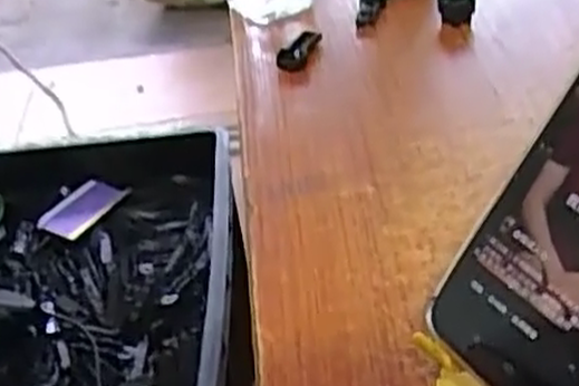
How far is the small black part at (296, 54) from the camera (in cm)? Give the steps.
Edges: (309, 30), (285, 71)
Real size ≈ 3.2 cm
Size in the image = √((309 - 285)² + (71 - 30)²) = 48 px
Focal length ≈ 860 px
Distance from the camera = focal length × real size / size in the image = 860 × 3.2 / 48 = 57.3 cm
